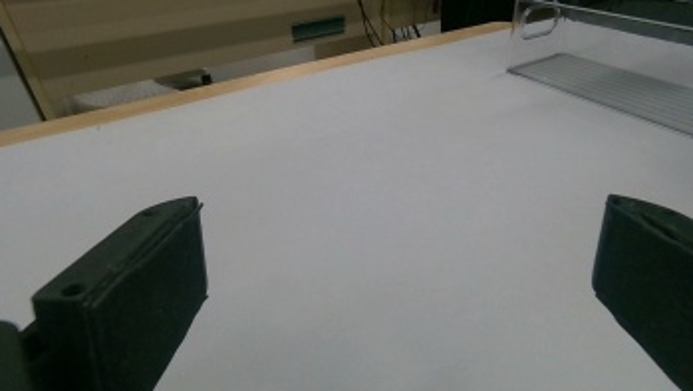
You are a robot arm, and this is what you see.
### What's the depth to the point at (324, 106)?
Around 38.5 centimeters

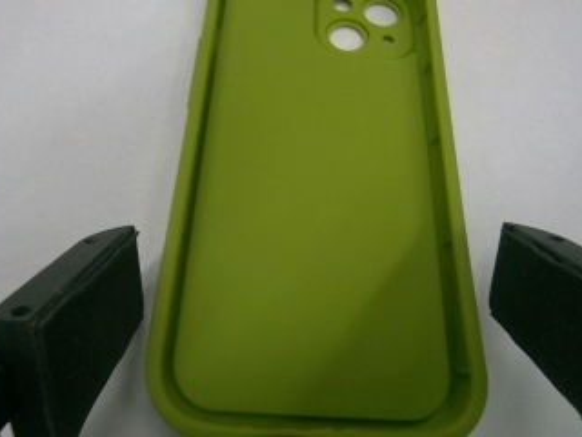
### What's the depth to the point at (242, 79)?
Around 12.7 centimeters

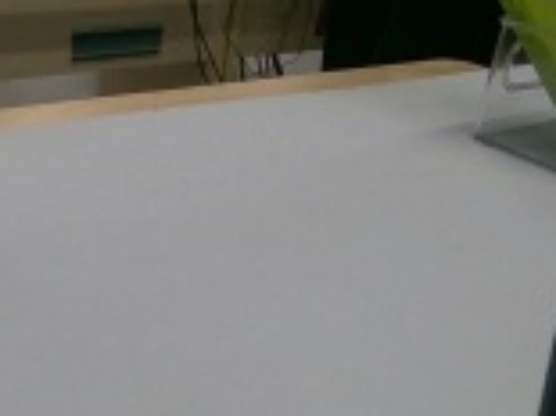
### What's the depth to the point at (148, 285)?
Around 31.5 centimeters

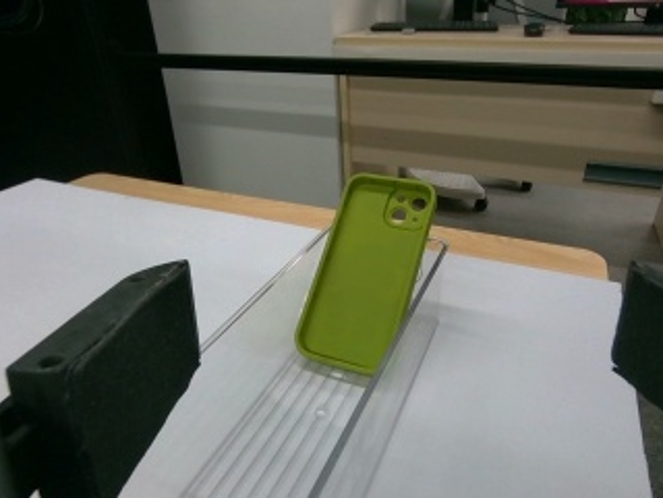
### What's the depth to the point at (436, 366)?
Around 32.2 centimeters

